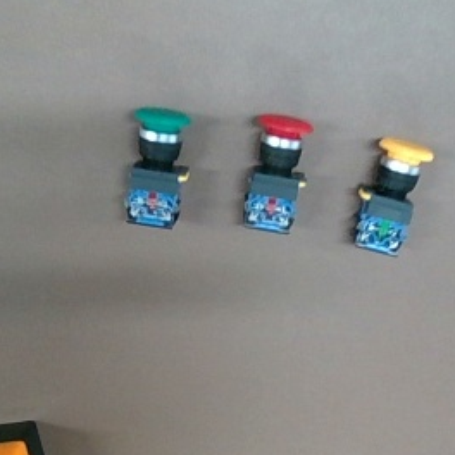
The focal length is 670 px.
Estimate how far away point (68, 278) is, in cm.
50.3
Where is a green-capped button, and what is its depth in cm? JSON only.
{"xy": [159, 119], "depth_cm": 43.9}
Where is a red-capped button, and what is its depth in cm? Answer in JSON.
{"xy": [278, 124], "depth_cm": 44.5}
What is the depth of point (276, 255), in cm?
50.5
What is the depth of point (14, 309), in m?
0.509
